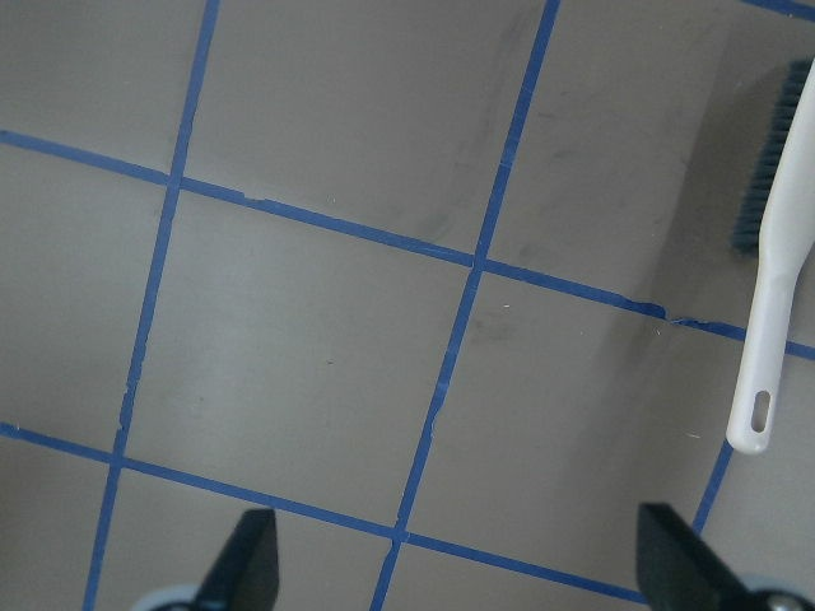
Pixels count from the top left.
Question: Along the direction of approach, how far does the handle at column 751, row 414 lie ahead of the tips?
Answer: 22.7cm

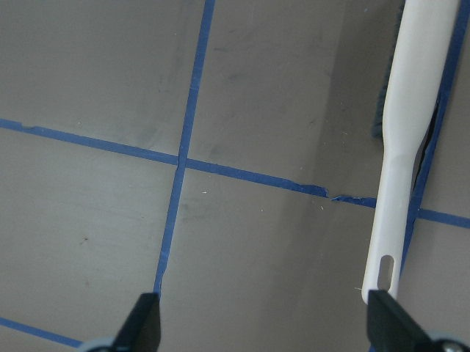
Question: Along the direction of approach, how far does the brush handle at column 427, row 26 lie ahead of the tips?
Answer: 12.1cm

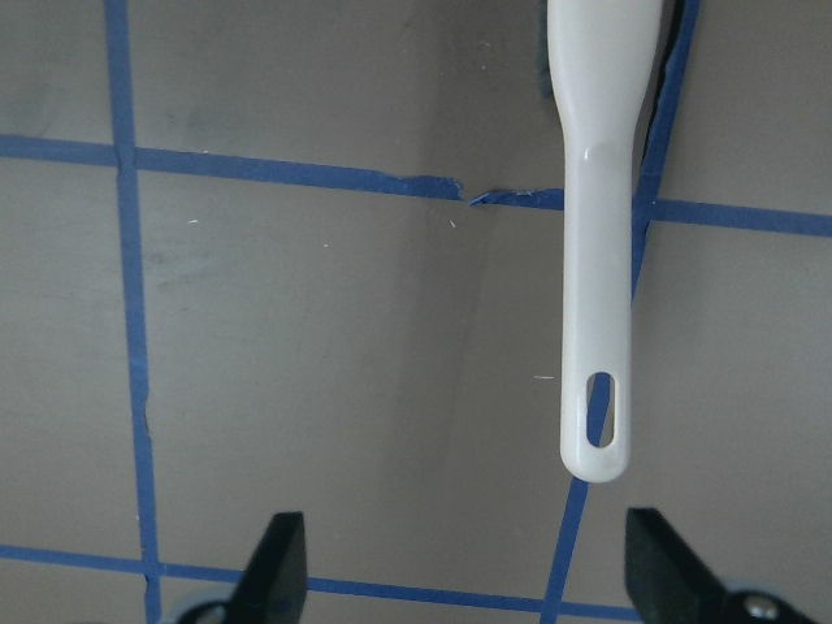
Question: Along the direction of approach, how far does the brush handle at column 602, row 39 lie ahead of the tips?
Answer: 5.3cm

